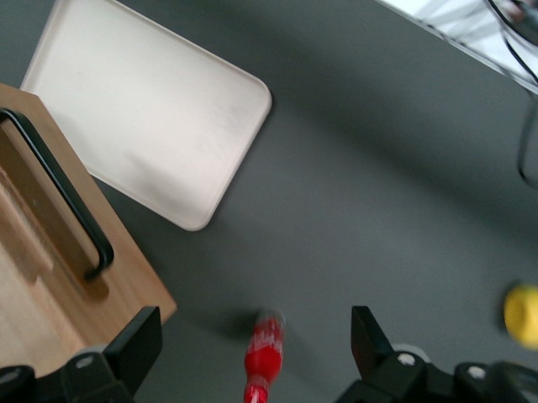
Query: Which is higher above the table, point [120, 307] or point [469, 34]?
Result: point [120, 307]
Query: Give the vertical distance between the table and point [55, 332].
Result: 31.0 centimetres
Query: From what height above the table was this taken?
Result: 53.4 centimetres
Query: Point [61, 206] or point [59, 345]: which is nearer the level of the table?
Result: point [61, 206]
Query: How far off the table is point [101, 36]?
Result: 0.0 centimetres
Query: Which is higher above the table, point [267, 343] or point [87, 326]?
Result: point [87, 326]
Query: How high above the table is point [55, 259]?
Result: 28.8 centimetres
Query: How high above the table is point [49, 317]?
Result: 31.0 centimetres
